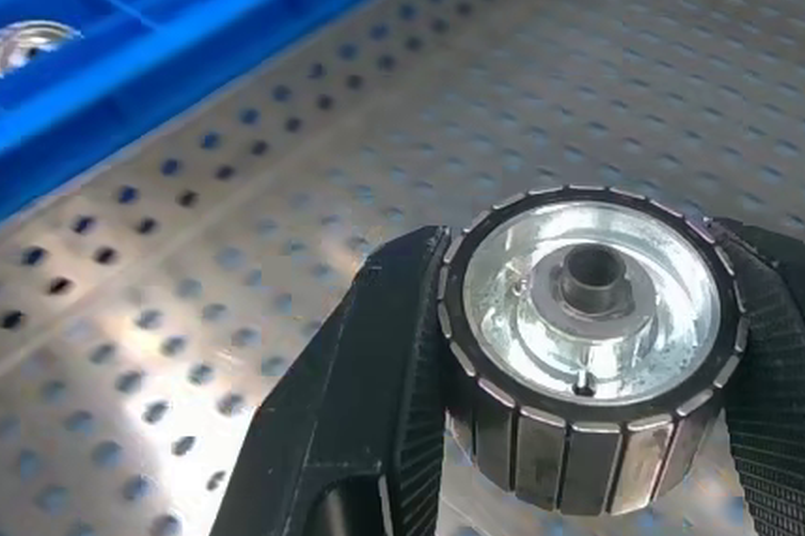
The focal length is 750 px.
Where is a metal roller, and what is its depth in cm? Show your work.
Position in the image: (591, 320)
Opposite edges: (593, 189), (593, 514)
Span in pixels = 514 - 189 = 325 px
Physical span ≈ 3.8 cm
Depth = focal length · physical span / span in pixels = 750 · 3.8 / 325 = 8.8 cm
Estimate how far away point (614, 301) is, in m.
0.08
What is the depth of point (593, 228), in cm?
9.1
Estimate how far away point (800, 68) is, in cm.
31.7
